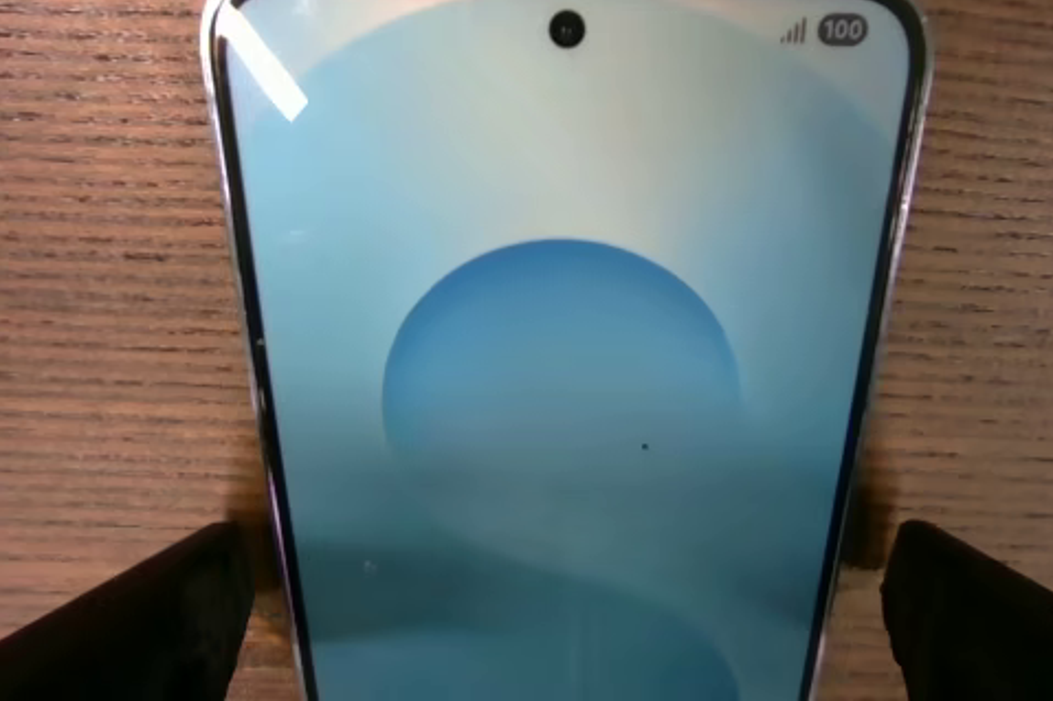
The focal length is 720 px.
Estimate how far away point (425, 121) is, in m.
0.076
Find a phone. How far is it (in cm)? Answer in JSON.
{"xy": [568, 163], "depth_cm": 7.7}
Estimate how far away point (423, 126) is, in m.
0.076
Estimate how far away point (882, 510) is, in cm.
10.0
